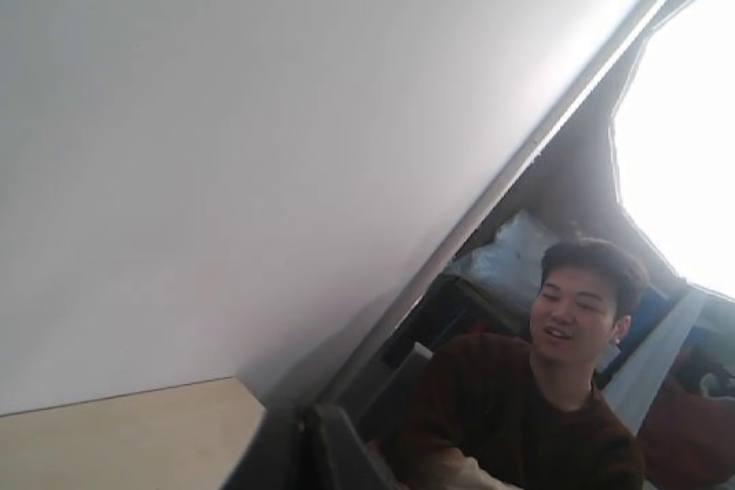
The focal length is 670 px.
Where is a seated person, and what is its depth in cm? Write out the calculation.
Location: (526, 427)
Endpoints: (405, 419), (618, 419)
Apparent size = 618 - 405 = 213 px
Physical size ≈ 42.1 cm
Depth = focal length * physical size / apparent size = 670 * 42.1 / 213 = 132.4 cm
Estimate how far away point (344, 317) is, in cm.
134.5
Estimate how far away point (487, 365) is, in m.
1.38
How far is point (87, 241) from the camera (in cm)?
64.1
